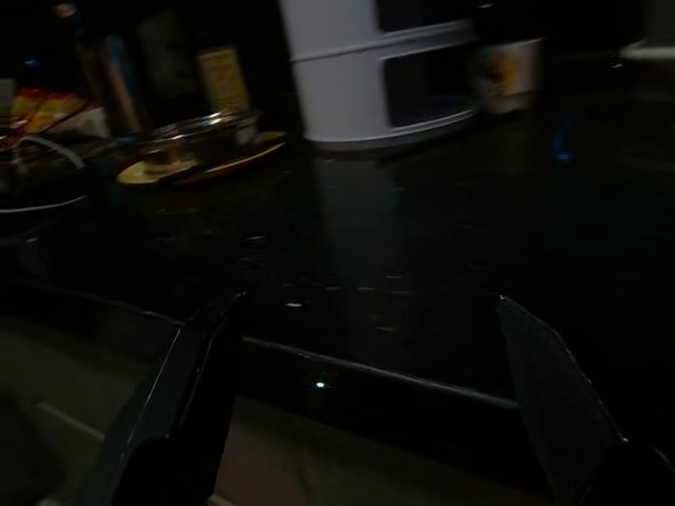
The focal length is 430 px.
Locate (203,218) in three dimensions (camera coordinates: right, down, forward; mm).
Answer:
(-119, -24, 381)

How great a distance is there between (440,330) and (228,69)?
0.709m

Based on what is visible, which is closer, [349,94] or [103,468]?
[103,468]

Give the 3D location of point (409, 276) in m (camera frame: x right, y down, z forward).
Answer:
(0.039, 0.016, 0.226)

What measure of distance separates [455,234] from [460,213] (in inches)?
1.33

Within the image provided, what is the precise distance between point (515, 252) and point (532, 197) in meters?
0.084

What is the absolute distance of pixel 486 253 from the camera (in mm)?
234

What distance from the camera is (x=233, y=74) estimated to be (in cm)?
75.5

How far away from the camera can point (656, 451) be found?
0.061 meters

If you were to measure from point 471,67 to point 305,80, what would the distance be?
0.227 meters

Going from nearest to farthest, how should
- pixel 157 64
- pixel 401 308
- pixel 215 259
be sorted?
pixel 401 308 < pixel 215 259 < pixel 157 64

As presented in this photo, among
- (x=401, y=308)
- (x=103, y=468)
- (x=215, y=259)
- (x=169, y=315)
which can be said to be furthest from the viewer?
(x=215, y=259)

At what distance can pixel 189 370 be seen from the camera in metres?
0.075

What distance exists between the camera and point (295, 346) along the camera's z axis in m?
0.187

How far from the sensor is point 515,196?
30.1cm

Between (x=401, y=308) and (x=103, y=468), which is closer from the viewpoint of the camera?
(x=103, y=468)

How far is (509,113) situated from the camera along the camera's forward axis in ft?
1.821

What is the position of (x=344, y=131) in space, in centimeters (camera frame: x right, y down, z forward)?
(1.1, -14.0, 52.0)

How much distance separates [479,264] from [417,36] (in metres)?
0.337

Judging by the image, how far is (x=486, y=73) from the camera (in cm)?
55.4

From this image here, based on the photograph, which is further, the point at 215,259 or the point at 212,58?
the point at 212,58

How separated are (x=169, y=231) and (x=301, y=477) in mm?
220

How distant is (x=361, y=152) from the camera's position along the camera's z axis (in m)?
0.509
